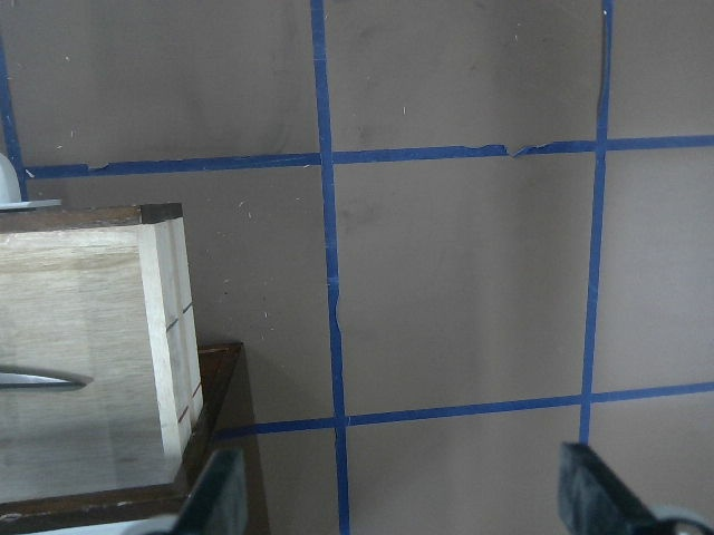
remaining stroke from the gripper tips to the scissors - 15.1 cm
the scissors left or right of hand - left
